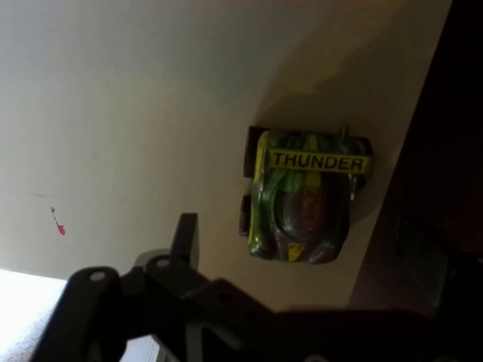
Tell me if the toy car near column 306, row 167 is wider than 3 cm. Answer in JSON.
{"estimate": true}
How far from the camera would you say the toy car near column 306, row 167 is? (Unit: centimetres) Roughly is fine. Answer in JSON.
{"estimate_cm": 18}
